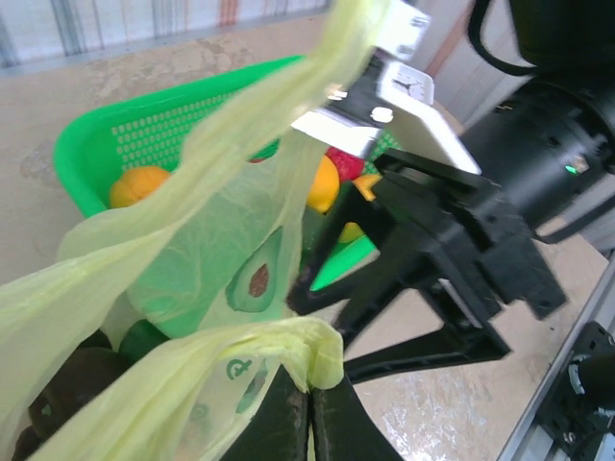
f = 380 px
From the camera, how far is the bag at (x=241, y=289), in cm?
About 23cm.
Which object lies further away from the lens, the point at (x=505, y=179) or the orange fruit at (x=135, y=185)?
The farther one is the orange fruit at (x=135, y=185).
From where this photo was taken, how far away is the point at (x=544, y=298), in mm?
Estimated at 139mm.
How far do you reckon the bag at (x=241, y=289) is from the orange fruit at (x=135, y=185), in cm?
They're about 20cm apart.
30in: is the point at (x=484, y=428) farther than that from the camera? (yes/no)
no
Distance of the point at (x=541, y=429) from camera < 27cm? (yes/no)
no
